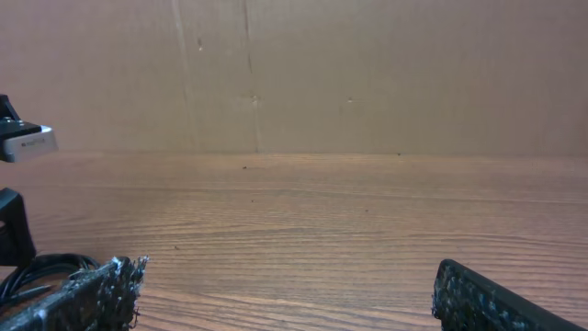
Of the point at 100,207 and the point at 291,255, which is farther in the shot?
the point at 100,207

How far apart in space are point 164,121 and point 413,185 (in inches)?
20.71

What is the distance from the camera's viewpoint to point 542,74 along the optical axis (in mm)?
522

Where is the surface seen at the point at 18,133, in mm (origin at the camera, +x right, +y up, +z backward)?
(-245, 27, -266)

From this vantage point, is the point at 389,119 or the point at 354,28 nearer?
the point at 354,28

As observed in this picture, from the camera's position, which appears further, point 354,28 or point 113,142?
point 113,142

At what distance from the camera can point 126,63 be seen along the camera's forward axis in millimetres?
619

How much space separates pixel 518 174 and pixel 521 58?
0.20 meters

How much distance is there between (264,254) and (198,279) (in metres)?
0.08

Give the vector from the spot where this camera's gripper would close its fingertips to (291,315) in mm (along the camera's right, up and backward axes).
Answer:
(0, -113, -194)

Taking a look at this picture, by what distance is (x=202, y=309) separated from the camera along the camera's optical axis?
0.30 meters

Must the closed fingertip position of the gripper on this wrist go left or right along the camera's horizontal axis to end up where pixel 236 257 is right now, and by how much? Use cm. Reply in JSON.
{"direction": "left", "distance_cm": 6.7}

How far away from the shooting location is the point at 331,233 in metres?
0.40

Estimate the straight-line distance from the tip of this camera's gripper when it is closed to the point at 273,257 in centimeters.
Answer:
27.8

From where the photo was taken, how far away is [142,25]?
0.58 m

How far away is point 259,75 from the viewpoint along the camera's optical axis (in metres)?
0.59

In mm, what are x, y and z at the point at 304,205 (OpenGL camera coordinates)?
(20, -64, -460)

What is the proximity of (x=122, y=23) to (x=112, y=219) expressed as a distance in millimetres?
394

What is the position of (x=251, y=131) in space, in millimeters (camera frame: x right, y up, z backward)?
(-86, 68, -640)

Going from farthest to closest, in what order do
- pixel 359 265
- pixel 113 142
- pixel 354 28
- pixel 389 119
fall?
1. pixel 113 142
2. pixel 389 119
3. pixel 354 28
4. pixel 359 265

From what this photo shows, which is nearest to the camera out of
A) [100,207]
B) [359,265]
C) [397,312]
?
[397,312]

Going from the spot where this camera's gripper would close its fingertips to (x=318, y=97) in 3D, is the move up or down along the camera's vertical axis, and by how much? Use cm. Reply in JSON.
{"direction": "up", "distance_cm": 16.7}

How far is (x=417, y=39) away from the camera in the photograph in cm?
52.9

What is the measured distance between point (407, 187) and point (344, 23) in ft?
1.01

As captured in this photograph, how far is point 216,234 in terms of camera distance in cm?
40.6

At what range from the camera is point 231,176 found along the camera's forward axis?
56.0 centimetres

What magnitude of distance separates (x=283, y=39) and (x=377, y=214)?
0.36 m
